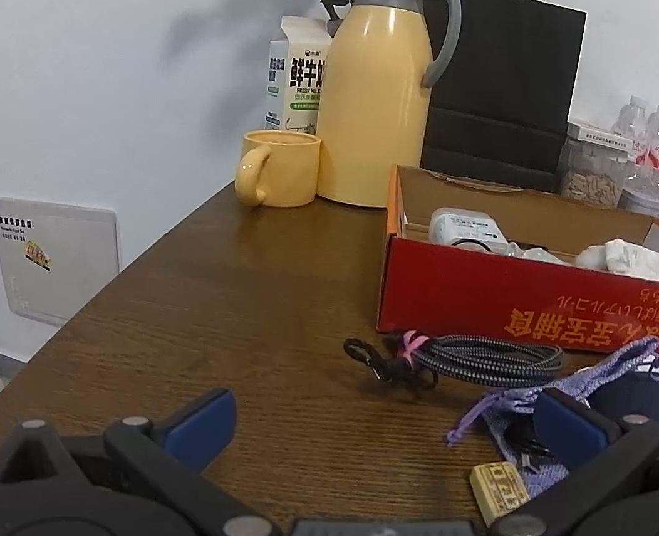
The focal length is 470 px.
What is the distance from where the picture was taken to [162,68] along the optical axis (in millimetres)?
801

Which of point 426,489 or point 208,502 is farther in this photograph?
point 426,489

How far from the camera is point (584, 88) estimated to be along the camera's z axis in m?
0.695

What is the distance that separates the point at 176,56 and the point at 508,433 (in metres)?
0.841

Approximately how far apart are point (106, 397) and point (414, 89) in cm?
46.4

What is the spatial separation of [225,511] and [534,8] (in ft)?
2.398

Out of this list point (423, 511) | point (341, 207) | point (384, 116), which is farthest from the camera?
point (341, 207)

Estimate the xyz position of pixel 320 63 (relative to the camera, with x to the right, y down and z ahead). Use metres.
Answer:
(-0.018, -0.283, 0.606)

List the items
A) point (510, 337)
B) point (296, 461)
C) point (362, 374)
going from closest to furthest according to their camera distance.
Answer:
point (296, 461), point (362, 374), point (510, 337)

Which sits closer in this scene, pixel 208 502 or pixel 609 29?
pixel 208 502

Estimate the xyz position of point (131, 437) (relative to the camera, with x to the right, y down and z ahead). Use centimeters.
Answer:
(-4.2, 3.5, 8.7)

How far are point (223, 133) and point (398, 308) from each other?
25.41 inches

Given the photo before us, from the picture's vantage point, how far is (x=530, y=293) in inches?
11.28

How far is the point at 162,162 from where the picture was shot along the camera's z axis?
2.872ft

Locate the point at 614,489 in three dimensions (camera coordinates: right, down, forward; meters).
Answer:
(0.047, 0.038, 0.062)

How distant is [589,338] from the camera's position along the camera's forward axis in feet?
0.971

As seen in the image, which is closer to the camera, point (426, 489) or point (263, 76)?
point (426, 489)

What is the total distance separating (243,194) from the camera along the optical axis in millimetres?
497

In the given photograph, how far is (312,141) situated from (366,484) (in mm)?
460

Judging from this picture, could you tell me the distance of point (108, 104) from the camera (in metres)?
0.843

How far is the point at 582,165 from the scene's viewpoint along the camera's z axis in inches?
25.08

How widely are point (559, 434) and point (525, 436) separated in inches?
4.33

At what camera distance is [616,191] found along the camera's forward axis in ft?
2.075
